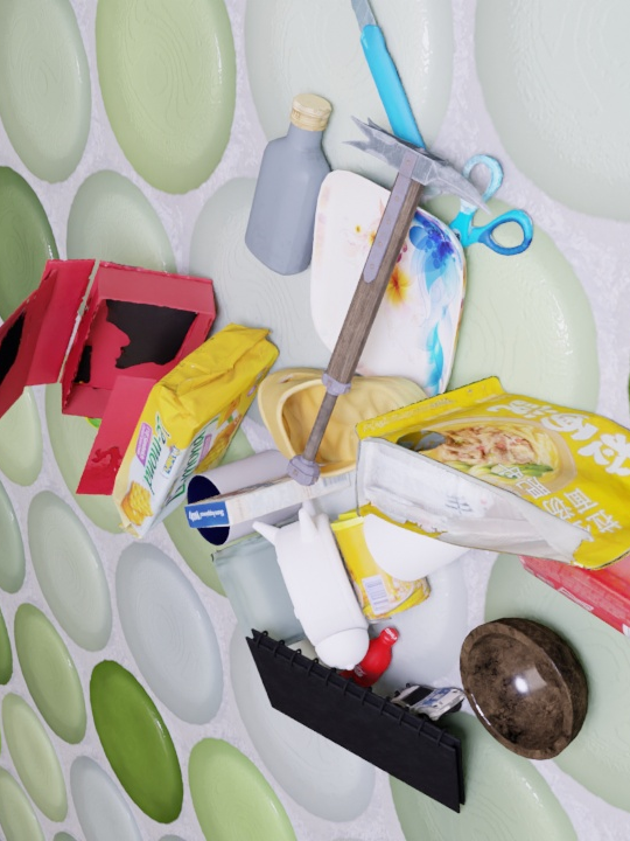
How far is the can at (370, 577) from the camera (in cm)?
101.9
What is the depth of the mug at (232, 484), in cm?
115.9
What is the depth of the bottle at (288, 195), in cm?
98.8
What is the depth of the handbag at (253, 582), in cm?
114.3
